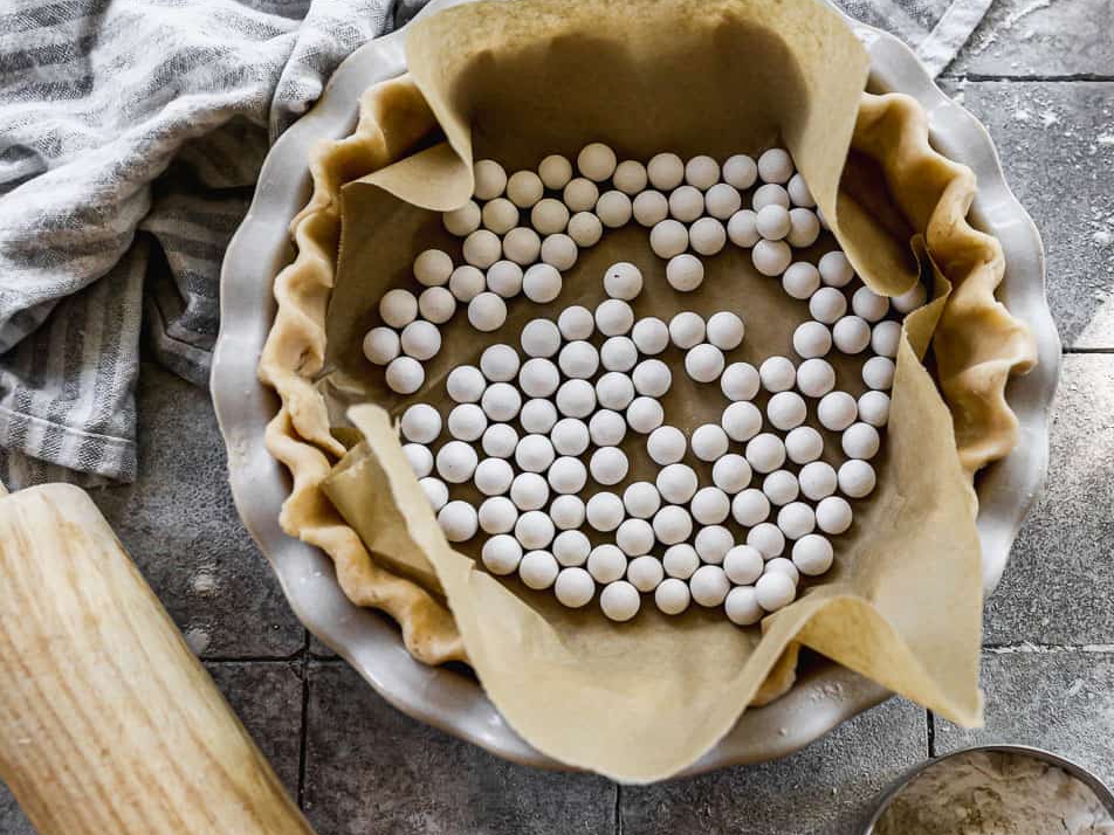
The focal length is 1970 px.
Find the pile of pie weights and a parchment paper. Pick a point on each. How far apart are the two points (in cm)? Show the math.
Pile of pie weights: pixel (627, 378), depth: about 70.0 cm
Parchment paper: pixel (640, 114), depth: about 70.1 cm
Difference across the image: about 9.4 cm
Depth difference = 70.1 - 70.0 = 0.1 cm
Distance = sqrt(difference across the image^2 + depth difference^2) = sqrt(9.4^2 + 0.1^2) = 9.4 cm
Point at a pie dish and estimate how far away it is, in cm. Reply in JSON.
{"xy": [430, 614], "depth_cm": 62.6}
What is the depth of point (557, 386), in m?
0.704
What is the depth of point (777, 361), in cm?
69.5
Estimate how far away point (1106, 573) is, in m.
0.731
